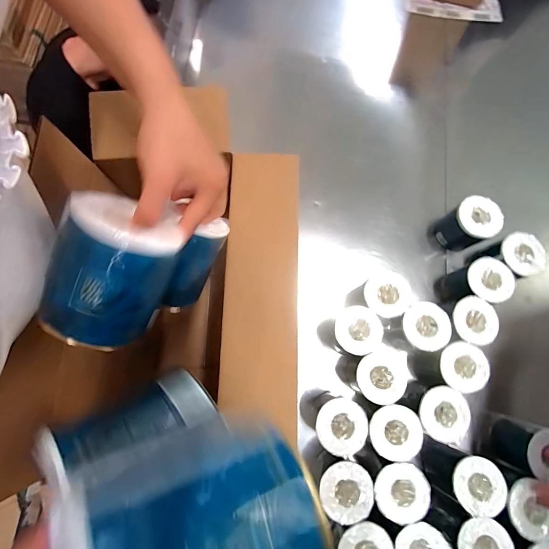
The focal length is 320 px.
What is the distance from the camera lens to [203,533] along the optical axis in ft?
0.47

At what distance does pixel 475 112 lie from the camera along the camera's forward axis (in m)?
1.46

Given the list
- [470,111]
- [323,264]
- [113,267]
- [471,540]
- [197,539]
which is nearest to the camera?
[197,539]

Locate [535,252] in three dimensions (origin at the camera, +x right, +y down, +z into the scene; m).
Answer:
(0.544, -0.047, 0.650)

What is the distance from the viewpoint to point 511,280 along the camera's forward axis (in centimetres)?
64.0

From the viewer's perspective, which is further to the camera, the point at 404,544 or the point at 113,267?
the point at 404,544

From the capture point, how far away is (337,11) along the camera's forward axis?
0.98 meters

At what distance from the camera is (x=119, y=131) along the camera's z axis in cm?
45.1

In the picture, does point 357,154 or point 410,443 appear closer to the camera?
point 410,443

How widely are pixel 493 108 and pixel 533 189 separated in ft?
1.40

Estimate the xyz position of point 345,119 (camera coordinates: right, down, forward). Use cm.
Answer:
(25.1, -54.1, 109.4)

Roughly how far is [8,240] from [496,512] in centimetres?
77.8

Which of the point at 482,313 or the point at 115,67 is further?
the point at 482,313

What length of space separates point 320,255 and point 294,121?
2.055 ft

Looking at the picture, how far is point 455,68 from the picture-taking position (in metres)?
1.33

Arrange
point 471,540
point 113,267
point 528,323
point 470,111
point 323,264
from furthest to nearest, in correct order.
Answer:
point 470,111
point 528,323
point 323,264
point 471,540
point 113,267

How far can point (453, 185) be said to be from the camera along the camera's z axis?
166.0cm

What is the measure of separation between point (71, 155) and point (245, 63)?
952mm

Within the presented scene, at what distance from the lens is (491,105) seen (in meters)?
1.42

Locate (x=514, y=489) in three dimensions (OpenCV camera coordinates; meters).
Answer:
(0.421, 0.376, 0.558)

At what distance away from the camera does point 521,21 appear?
1161mm

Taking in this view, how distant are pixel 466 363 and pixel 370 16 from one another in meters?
1.03

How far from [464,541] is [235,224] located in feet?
2.09
